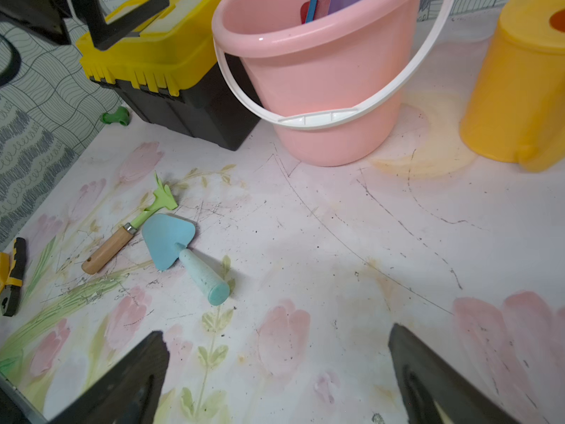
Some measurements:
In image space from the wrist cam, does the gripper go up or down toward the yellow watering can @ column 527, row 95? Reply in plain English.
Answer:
Head up to aim at the yellow watering can @ column 527, row 95.
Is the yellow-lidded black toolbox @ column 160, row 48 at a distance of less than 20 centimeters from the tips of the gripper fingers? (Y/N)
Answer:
N.
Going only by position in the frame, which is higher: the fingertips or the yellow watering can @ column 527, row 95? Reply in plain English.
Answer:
The yellow watering can @ column 527, row 95 is higher in the frame.
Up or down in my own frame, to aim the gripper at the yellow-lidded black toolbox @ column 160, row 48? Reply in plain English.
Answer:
For pointing at the yellow-lidded black toolbox @ column 160, row 48, the required vertical shift in the end effector's frame is up.
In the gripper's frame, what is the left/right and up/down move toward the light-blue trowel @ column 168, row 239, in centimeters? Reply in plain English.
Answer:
To line the gripper up with the light-blue trowel @ column 168, row 239 in its own frame, it should move 16.2 centimeters to the left and 11.0 centimeters down.
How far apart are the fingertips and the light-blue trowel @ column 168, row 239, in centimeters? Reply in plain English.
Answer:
The gap is 30.4 centimeters.
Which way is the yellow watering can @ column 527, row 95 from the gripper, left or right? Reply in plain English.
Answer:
Right!
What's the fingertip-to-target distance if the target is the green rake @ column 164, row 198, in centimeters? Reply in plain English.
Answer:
The fingertips are 37.2 centimeters from the green rake @ column 164, row 198.
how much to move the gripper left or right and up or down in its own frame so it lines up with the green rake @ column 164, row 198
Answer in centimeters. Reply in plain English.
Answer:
To center the green rake @ column 164, row 198 on the tool axis, the gripper moves 19.4 centimeters to the left and 8.2 centimeters down.
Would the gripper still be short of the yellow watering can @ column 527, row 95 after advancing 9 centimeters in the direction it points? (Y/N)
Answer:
Y.
